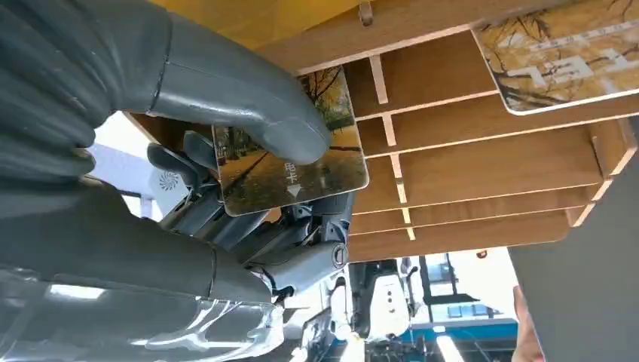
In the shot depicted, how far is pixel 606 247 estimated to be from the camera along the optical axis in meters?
0.255
